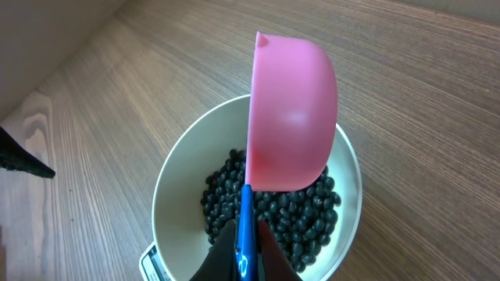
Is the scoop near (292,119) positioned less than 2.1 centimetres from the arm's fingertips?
Nope.

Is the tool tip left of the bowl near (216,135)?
Nope.

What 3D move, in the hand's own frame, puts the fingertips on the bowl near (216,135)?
3.2 centimetres left, then 3.0 centimetres down, then 16.0 centimetres forward.

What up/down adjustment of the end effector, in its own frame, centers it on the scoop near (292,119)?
3.7 centimetres up.

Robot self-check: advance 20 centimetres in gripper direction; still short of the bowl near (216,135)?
Nope.

